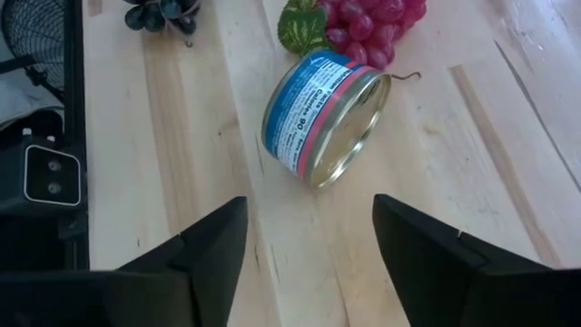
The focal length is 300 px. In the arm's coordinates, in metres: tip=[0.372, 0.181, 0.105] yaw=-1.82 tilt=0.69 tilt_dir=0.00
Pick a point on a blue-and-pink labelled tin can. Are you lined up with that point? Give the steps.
Blue-and-pink labelled tin can: at (324, 115)
Going straight down, the gripper lands at: (334, 232)
Offset right in the picture ≈ 0.001 m
Offset up in the picture ≈ 0.053 m
Picture right, in the arm's axes = (cos(yaw), sin(yaw)) = (cos(-1.82), sin(-1.82)) = (-0.247, -0.969)
Picture up, in the arm's axes = (-sin(yaw), cos(yaw)) = (0.969, -0.247)
Move = offset right × picture right + offset up × picture up = 0.001 × (-0.247, -0.969) + 0.053 × (0.969, -0.247) = (0.051, -0.014) m
Goal = tip + move = (0.372, 0.181) + (0.051, -0.014) = (0.423, 0.167) m
Distance to move = √(0.051² + (-0.014)²) = 0.053 m
Lined up (within 0.02 m)? 0.053 ≥ 0.02, so no
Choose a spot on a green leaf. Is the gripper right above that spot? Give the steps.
Green leaf: at (304, 30)
Going straight down, the gripper lands at: (334, 232)
Offset right in the picture ≈ -0.014 m
Offset up in the picture ≈ 0.146 m
Picture right, in the arm's axes = (cos(yaw), sin(yaw)) = (cos(-1.82), sin(-1.82)) = (-0.247, -0.969)
Picture up, in the arm's axes = (-sin(yaw), cos(yaw)) = (0.969, -0.247)
Move = offset right × picture right + offset up × picture up = -0.014 × (-0.247, -0.969) + 0.146 × (0.969, -0.247) = (0.145, -0.022) m
Goal = tip + move = (0.372, 0.181) + (0.145, -0.022) = (0.517, 0.159) m
Distance to move = √(0.145² + (-0.022)²) = 0.147 m
Lined up (within 0.02 m)? 0.147 ≥ 0.02, so no
